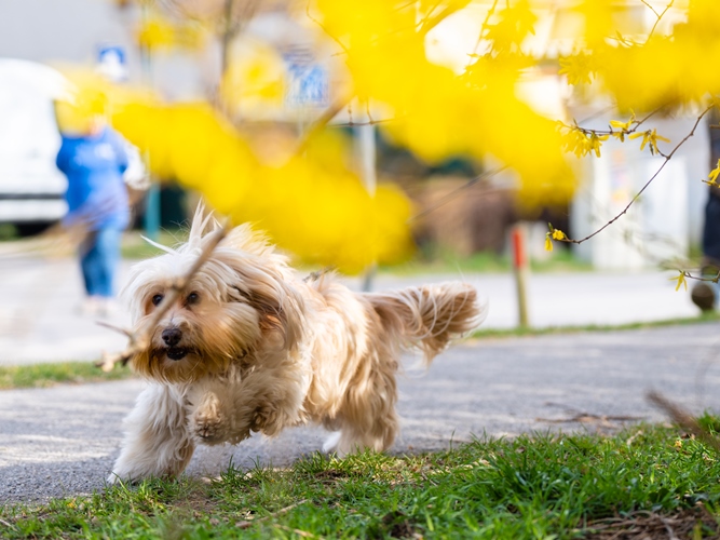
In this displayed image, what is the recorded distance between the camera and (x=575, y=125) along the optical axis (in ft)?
11.3

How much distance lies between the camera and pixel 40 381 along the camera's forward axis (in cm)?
693

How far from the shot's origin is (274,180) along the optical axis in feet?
8.43

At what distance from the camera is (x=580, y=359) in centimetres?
793

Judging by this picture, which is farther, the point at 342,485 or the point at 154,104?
the point at 342,485

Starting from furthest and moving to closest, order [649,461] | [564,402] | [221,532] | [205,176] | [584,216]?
[584,216]
[564,402]
[649,461]
[221,532]
[205,176]

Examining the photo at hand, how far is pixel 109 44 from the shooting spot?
3.73 metres

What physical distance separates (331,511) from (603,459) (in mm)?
1052

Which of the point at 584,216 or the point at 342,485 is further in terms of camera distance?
the point at 584,216

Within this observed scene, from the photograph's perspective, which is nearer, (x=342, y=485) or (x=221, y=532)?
(x=221, y=532)

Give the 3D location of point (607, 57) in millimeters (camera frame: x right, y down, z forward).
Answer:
(792, -680, 3277)

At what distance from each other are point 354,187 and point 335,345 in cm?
191

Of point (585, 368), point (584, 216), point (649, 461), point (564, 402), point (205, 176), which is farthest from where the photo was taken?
point (584, 216)

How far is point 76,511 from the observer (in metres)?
3.55

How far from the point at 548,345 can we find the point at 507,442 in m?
4.47

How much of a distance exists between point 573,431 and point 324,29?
2.88m

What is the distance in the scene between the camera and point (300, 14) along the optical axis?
9.24 feet

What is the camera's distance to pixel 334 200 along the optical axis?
2.54 metres

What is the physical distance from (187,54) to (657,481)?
2023 mm

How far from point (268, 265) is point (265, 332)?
28 centimetres

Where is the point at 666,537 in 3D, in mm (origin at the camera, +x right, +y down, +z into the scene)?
(896, 781, 2989)

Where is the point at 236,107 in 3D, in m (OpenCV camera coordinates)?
(-0.31, -0.41, 2.57)

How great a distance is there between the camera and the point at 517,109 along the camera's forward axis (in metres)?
2.73
